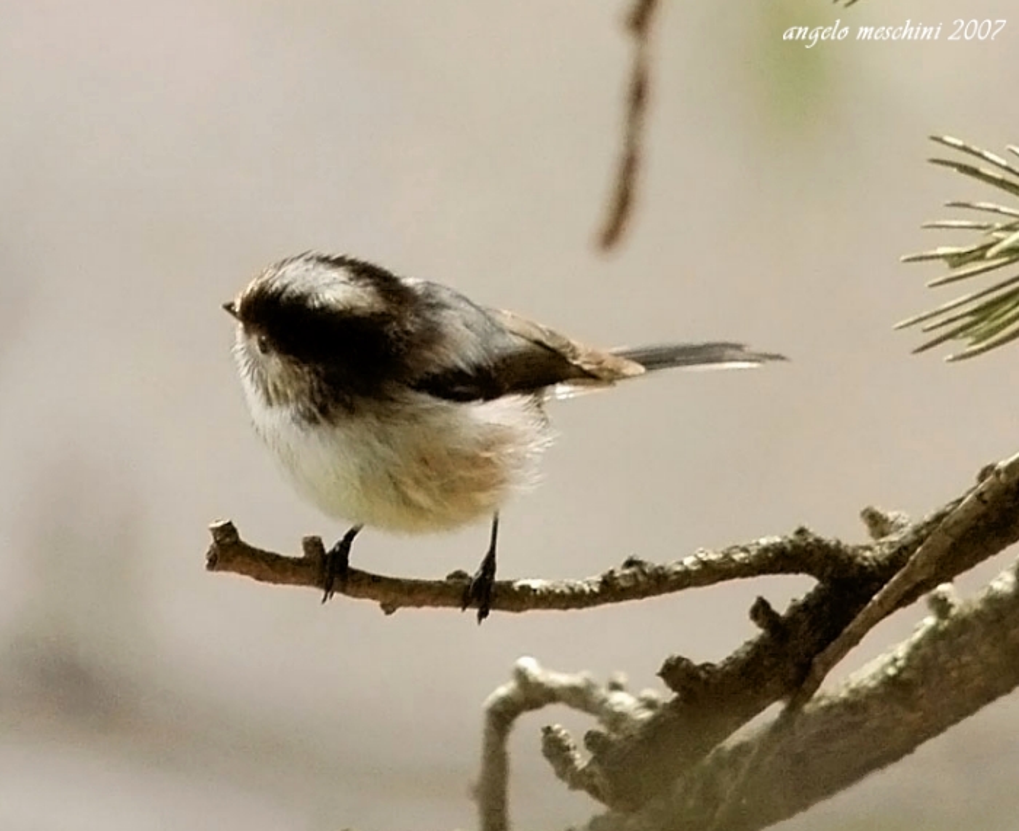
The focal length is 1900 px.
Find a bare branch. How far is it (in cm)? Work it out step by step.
Position in the image: (549, 591)
Edges: (211, 568), (869, 568)
Size in the image = 869 - 211 = 658 px
True size ≈ 10.2 cm
Distance from the camera = focal length × true size / size in the image = 1900 × 10.2 / 658 = 29.5 cm
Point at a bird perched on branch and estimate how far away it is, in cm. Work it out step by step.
Position in the image: (412, 396)
Edges: (242, 379), (779, 357)
Size in the image = √((779 - 242)² + (379 - 357)²) = 537 px
True size ≈ 9.3 cm
Distance from the camera = focal length × true size / size in the image = 1900 × 9.3 / 537 = 32.9 cm
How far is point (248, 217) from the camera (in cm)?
44.4
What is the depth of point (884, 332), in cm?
45.0
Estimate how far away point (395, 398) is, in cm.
33.0
